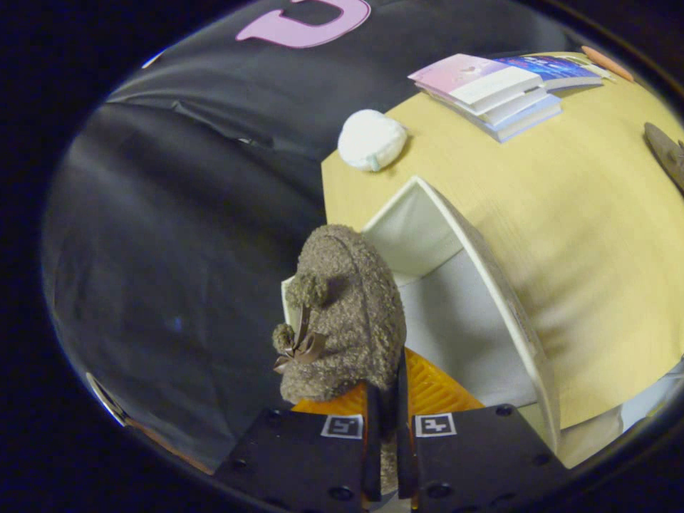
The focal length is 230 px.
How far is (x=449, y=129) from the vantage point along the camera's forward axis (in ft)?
1.125

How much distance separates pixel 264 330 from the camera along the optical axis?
449 millimetres

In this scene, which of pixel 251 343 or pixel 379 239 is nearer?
pixel 379 239

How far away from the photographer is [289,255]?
0.583 meters

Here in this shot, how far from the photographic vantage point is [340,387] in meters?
0.091

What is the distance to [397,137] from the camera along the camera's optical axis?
369mm

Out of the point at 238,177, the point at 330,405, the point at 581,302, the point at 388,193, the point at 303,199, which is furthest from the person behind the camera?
the point at 303,199

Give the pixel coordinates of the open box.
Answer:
(497, 314)

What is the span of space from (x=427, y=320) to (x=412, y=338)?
37mm

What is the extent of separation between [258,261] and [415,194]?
0.425 metres

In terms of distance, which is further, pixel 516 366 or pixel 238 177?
pixel 238 177

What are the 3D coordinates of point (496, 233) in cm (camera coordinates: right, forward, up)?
(19.3, 24.8, 3.6)

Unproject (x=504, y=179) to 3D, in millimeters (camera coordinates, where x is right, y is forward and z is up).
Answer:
(218, 251, 128)

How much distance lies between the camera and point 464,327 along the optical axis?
0.239 meters

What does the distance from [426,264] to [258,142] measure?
680 mm

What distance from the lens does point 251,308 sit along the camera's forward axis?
454 mm

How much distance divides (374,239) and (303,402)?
16.2cm

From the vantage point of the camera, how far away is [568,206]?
0.177 metres
